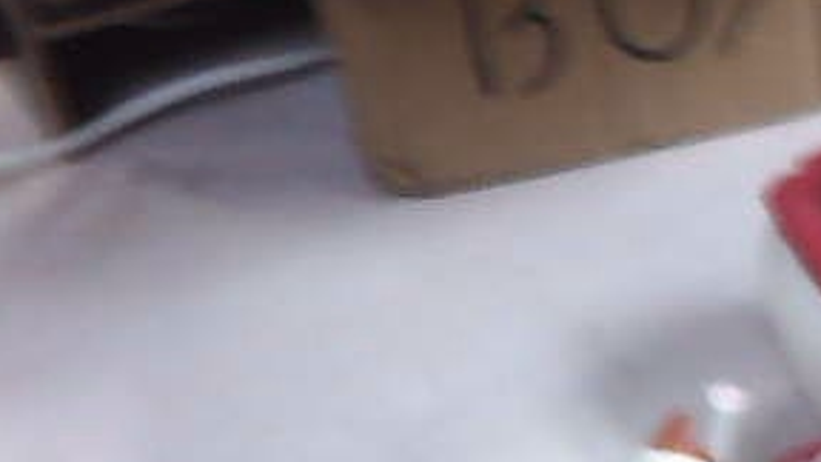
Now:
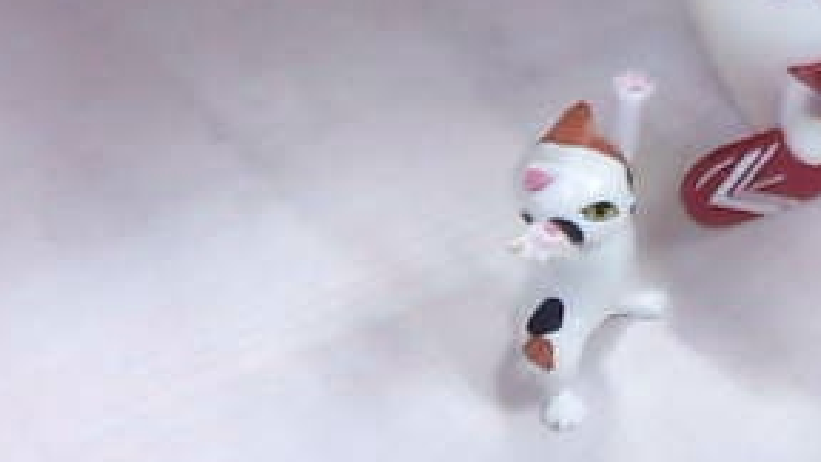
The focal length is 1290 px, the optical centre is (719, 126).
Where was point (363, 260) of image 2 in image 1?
out of view
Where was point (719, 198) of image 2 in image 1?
out of view
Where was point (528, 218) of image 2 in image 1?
out of view
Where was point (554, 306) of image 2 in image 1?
out of view
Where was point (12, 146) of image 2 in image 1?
[174, 437]
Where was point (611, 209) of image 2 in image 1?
out of view
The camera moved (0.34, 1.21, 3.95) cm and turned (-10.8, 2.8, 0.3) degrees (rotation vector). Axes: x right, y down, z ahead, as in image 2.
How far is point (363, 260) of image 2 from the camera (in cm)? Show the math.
In image 1: out of view, so can't triangulate
Estimated depth ≈ 25.7 cm
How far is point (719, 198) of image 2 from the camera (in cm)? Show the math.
In image 1: out of view, so can't triangulate
Estimated depth ≈ 24.1 cm
